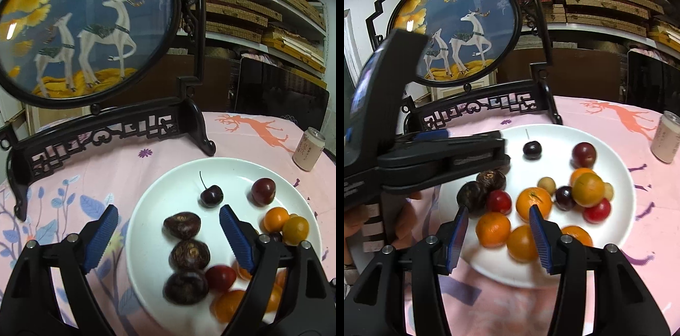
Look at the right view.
- estimated depth of the plate at pixel 619,160: 19.1 centimetres
- the small tan fruit at pixel 546,185 depth: 18.9 centimetres
- sensor-to-point 376,236 distance: 7.6 centimetres
- point 494,163 z distance from camera: 10.6 centimetres
- the plate at pixel 619,160 / the small tan fruit at pixel 546,185 distance: 11.6 centimetres
